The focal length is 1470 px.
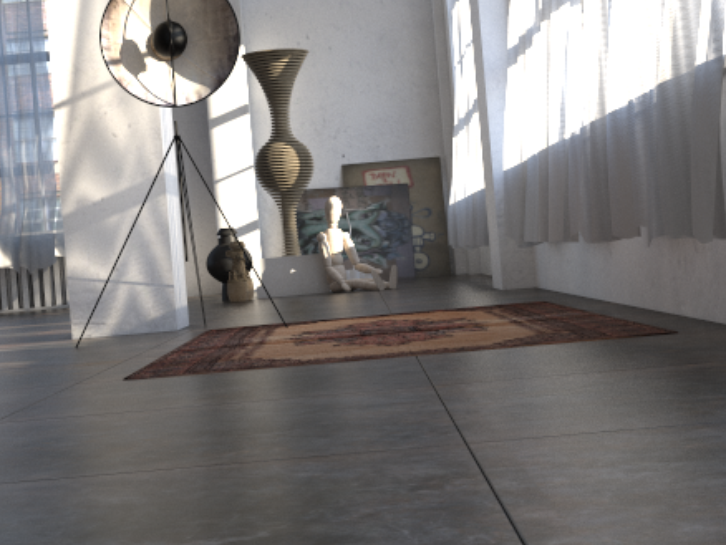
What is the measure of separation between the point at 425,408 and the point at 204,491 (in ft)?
3.20

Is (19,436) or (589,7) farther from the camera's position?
(589,7)

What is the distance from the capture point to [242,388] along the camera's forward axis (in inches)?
160

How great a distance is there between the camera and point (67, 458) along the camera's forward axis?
2.84 metres

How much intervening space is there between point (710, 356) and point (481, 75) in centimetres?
686

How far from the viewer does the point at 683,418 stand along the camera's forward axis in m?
2.65

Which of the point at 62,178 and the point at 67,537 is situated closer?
the point at 67,537

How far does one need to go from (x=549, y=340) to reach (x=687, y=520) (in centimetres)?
313

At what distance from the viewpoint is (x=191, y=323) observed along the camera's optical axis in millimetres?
8942

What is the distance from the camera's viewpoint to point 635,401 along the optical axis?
2967mm

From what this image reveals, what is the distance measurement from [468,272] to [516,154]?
6.95m

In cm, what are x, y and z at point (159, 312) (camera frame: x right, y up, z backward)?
(-113, -22, -819)

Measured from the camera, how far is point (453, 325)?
20.4 feet

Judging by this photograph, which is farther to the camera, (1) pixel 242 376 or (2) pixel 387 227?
(2) pixel 387 227

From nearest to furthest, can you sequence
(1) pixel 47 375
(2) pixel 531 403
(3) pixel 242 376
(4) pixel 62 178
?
(2) pixel 531 403, (3) pixel 242 376, (1) pixel 47 375, (4) pixel 62 178

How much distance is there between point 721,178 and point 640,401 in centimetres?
169

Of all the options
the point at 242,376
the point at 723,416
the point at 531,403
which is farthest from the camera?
the point at 242,376

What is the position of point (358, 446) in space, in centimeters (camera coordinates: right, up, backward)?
(-1, -31, -265)

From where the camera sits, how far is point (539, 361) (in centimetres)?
410

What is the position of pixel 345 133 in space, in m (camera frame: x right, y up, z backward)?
(-0.20, 1.63, -17.08)

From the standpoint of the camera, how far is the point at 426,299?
32.1 ft

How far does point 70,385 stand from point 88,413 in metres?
1.05

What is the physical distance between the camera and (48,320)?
40.1 ft
